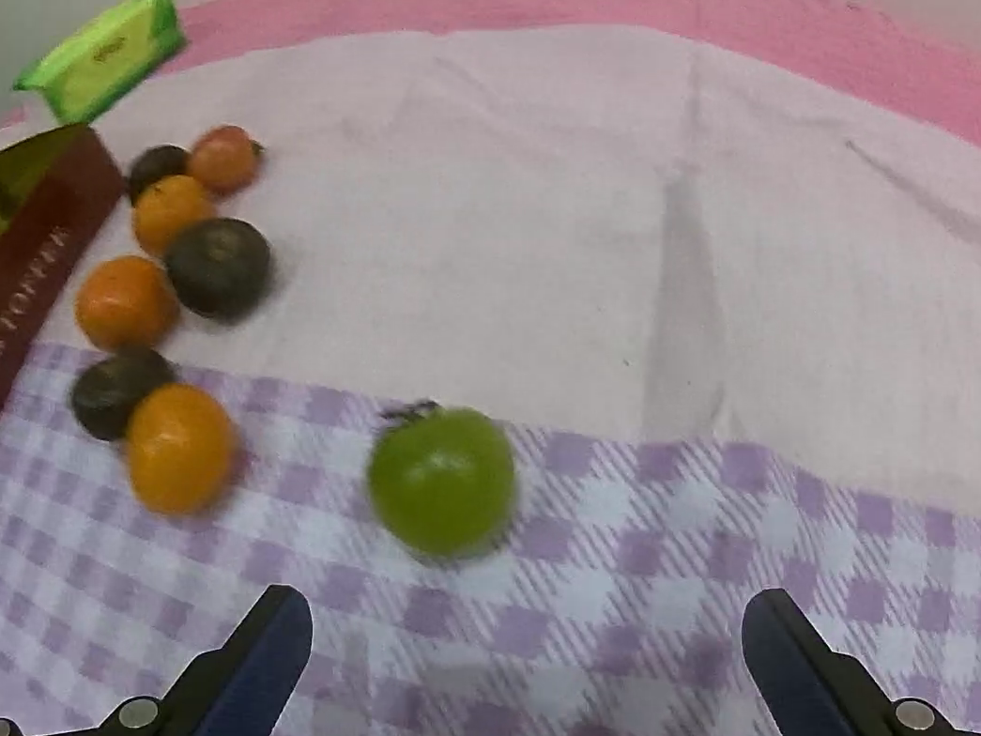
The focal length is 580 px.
Would the green fruit located at column 440, row 475 have to shift left in the image to move horizontally toward the orange located at column 180, row 437?
yes
If the gripper drifted off the orange located at column 180, row 437 and ended up over the green fruit located at column 440, row 475, which way did it drift, right or left?
right
